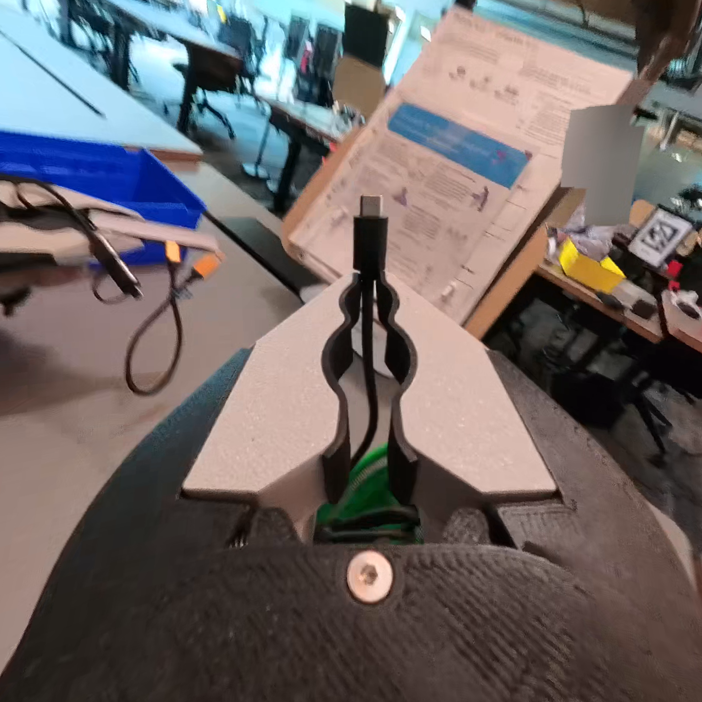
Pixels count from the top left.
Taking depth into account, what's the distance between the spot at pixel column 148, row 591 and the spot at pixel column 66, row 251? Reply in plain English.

Taking depth into account, the spot at pixel column 148, row 591 and the spot at pixel column 66, row 251 are 342 millimetres apart.

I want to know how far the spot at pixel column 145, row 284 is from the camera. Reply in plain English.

Relative to the camera, the spot at pixel column 145, row 284 sits at a depth of 540 millimetres.

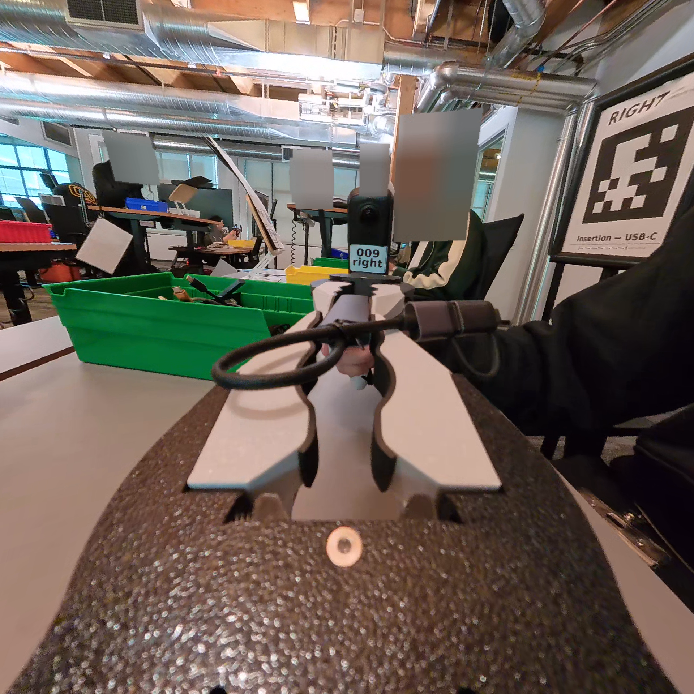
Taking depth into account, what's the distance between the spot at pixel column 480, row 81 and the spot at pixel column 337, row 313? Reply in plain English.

Taking depth into account, the spot at pixel column 480, row 81 and the spot at pixel column 337, row 313 are 3904 millimetres apart.

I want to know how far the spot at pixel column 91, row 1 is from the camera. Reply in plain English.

Relative to the camera, the spot at pixel column 91, row 1 sits at a depth of 2574 millimetres.

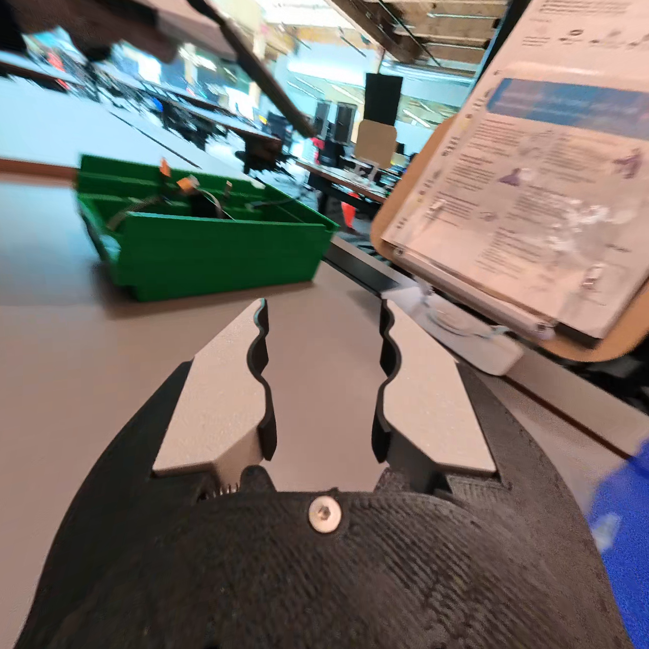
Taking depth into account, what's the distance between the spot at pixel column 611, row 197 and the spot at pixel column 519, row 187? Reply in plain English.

Taking depth into account, the spot at pixel column 611, row 197 and the spot at pixel column 519, row 187 are 92 millimetres apart.

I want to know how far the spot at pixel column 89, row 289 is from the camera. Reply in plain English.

Relative to the camera, the spot at pixel column 89, row 289 sits at a depth of 297 millimetres.

